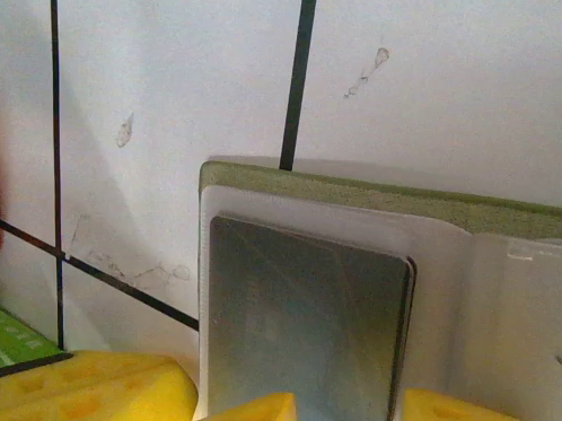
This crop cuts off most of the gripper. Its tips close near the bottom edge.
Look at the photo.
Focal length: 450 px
1. I want to know how far the grey card at (308, 313) is from the camera. A rough figure will do. Write numbers in words.
four inches
